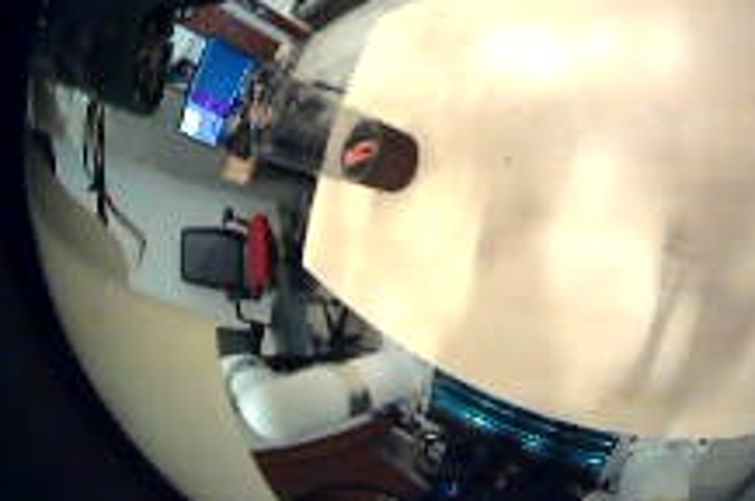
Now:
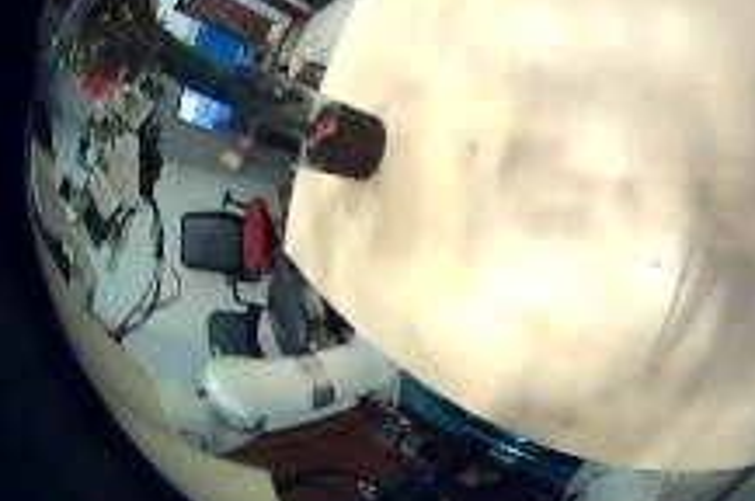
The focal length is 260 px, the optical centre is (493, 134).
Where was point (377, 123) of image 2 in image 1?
[409, 139]
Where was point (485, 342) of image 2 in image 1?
[523, 329]
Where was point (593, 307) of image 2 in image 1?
[618, 286]
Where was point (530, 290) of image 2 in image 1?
[563, 276]
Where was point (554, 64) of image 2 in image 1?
[573, 86]
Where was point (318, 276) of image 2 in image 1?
[346, 286]
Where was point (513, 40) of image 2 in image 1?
[535, 65]
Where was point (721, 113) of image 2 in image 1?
[711, 121]
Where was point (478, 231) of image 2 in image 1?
[513, 229]
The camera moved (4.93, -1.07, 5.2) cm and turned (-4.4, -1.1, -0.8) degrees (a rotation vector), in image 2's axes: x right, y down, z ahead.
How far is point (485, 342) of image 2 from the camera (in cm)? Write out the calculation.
Match in image 1: (523, 329)
Lens distortion: too large to triangulate
Estimated depth ≈ 24.7 cm
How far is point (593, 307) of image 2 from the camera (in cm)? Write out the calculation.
Match in image 1: (618, 286)
Lens distortion: too large to triangulate
Estimated depth ≈ 21.0 cm
